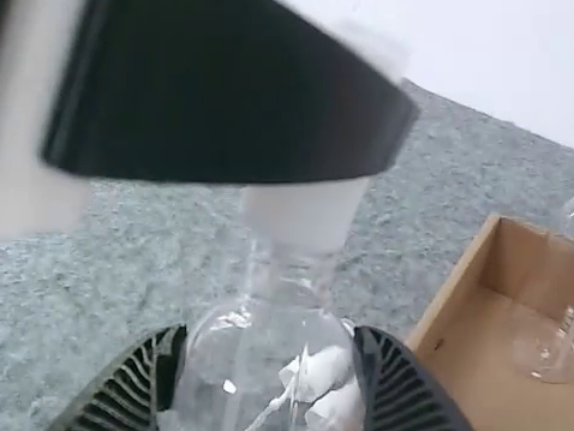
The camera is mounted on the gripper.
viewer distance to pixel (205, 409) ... 0.12 m
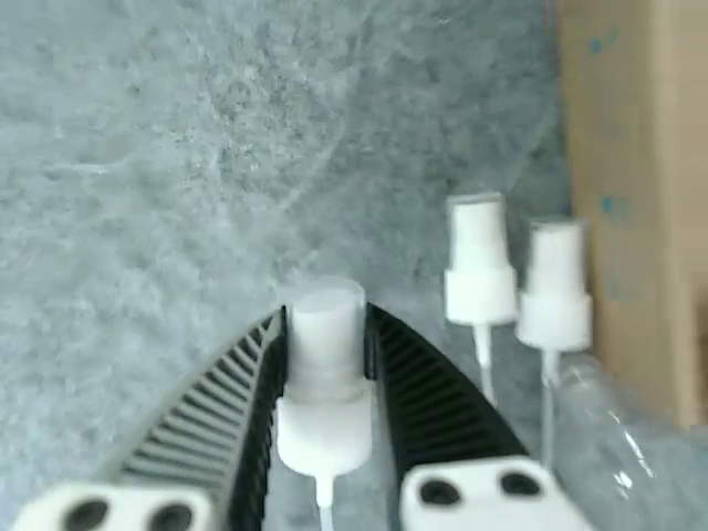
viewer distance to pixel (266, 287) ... 0.17 m
